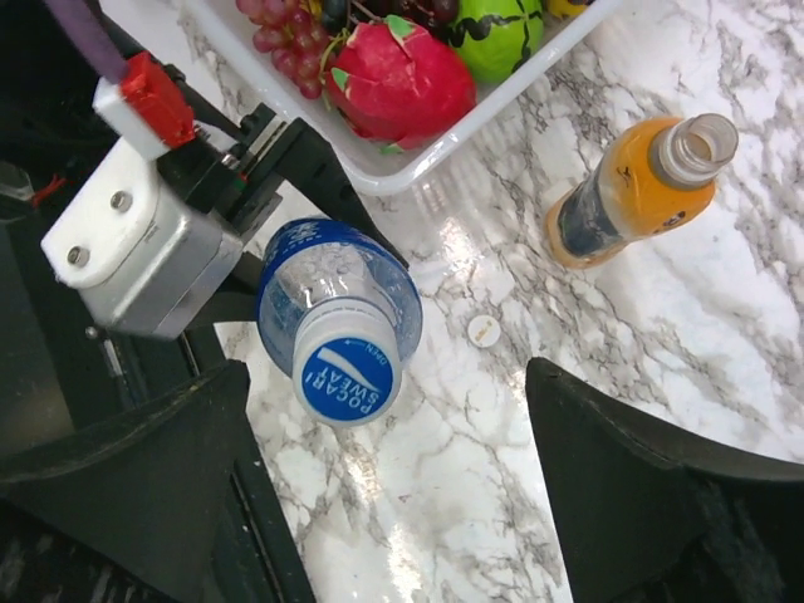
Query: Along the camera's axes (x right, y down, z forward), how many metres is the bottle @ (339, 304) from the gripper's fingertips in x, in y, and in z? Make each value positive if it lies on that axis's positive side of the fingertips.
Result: (-0.013, -0.019, -0.002)
